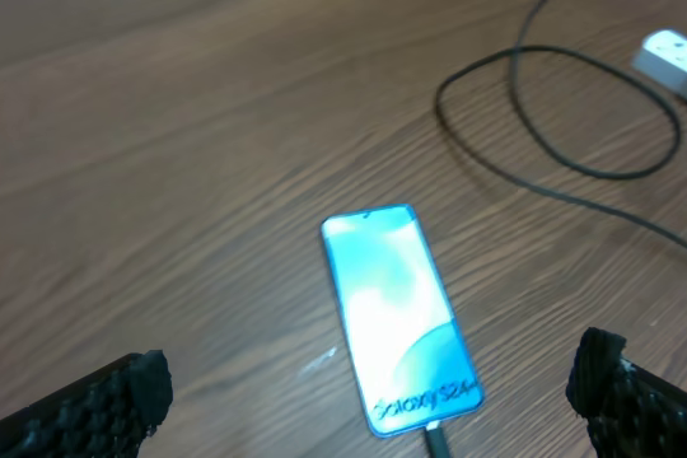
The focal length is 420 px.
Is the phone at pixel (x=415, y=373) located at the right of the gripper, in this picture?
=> Yes.
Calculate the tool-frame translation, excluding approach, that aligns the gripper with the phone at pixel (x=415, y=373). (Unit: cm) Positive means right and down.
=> (3.9, 12.8)
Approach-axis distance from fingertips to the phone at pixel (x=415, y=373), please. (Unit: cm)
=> 12.9
